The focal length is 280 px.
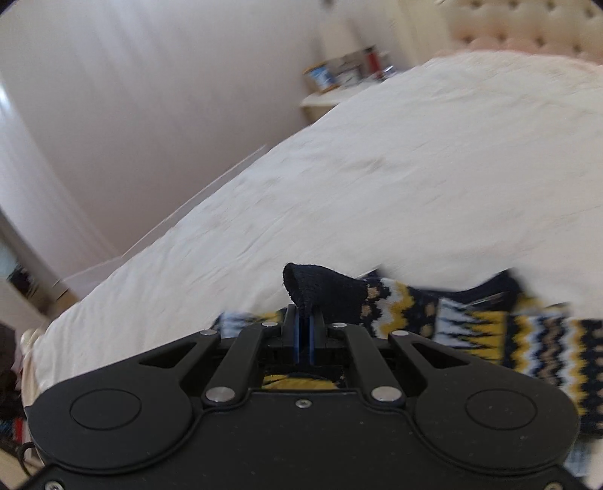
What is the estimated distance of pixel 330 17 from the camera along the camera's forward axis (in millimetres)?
1104

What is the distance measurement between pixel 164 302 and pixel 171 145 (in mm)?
956

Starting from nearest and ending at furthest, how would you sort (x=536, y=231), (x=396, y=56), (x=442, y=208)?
(x=536, y=231), (x=442, y=208), (x=396, y=56)

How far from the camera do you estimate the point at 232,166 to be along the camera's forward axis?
1326mm

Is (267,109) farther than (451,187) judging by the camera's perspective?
Yes

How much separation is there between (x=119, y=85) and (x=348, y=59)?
1.107m

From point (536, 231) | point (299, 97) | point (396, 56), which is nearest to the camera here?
point (536, 231)

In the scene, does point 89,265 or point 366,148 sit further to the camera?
point 89,265

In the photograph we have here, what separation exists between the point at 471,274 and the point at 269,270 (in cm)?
27.0

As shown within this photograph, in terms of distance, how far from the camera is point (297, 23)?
1.145m

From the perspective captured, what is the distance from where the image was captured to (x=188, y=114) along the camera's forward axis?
112.0cm

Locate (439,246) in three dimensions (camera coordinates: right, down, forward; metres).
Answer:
(0.165, 0.001, 0.309)

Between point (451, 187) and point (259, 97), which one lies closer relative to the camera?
point (451, 187)

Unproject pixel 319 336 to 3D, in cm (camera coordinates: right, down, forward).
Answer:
(0.7, 3.4, 9.9)

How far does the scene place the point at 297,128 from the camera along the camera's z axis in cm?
141.0

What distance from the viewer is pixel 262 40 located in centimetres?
112.3

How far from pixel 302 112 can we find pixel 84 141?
110.6 cm

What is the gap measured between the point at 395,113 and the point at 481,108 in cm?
21.3

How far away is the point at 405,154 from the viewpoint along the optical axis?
46.5cm

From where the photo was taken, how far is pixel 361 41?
3.701 ft

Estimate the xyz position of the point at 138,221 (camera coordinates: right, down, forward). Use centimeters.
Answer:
(-78.5, -11.8, 118.7)

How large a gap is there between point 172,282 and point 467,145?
0.592 m

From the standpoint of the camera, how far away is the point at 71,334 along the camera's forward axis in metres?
0.490
